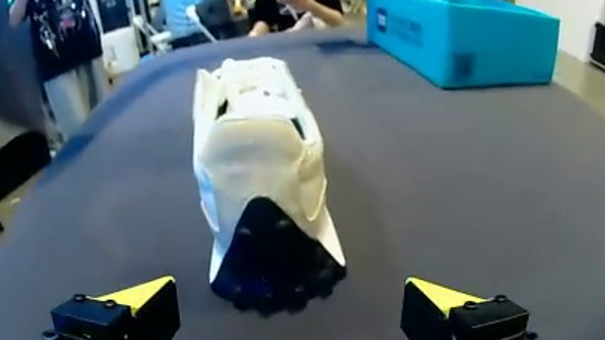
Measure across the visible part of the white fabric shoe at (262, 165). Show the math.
Physical size ~ 7.0 cm
Edges: (196, 176), (322, 157)
Size in pixels = sqrt((322 - 196)**2 + (176 - 157)**2) = 127 px
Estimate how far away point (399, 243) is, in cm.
22.5
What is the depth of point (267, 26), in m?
1.615
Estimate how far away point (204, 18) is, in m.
2.543
